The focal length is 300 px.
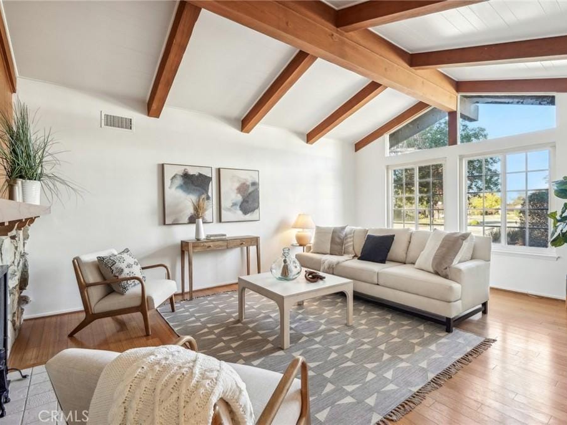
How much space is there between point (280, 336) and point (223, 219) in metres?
2.44

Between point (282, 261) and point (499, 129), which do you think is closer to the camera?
point (282, 261)

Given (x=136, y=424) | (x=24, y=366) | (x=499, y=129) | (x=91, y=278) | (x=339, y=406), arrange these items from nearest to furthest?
(x=136, y=424)
(x=339, y=406)
(x=24, y=366)
(x=91, y=278)
(x=499, y=129)

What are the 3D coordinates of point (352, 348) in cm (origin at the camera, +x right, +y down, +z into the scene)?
(59, 115, 253)

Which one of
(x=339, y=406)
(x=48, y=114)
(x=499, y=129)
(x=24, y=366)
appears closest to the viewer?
(x=339, y=406)

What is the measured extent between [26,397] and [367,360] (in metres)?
2.33

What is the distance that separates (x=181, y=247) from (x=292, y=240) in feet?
6.55

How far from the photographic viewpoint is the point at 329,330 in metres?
2.91

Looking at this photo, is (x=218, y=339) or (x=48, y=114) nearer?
(x=218, y=339)

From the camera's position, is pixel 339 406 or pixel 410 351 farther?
pixel 410 351

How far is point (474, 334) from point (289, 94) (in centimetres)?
371

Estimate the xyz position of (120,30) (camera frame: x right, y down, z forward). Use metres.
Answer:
(-1.54, -1.73, 2.95)

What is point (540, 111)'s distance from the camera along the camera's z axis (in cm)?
389

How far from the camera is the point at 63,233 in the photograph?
3.59 m

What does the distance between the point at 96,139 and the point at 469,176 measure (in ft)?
17.2

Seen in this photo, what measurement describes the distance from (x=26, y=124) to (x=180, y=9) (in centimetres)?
165

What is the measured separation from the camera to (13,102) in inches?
130

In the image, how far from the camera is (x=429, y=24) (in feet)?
9.64

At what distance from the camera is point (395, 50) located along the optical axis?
3565mm

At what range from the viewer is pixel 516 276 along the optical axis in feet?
13.3

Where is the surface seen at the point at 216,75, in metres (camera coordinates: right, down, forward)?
(-0.82, -1.69, 3.78)

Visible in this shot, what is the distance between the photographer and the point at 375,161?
5984 mm

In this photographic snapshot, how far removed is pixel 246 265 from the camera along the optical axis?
489 centimetres
